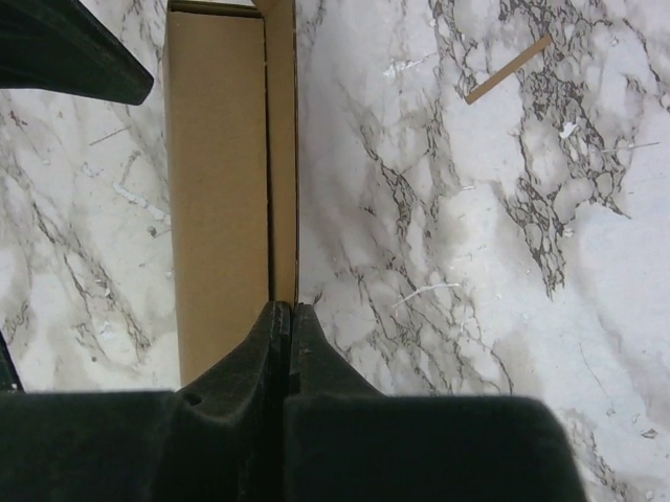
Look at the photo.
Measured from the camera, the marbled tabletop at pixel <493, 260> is 26.6 centimeters away.
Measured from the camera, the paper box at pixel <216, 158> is 14.6 centimeters away.
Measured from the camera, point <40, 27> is 9.6 centimeters away.
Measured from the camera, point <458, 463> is 3.1 centimeters away.
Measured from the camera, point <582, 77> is 24.0 centimeters away.
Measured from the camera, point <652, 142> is 24.3 centimeters away.
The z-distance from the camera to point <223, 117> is 14.4 centimeters.
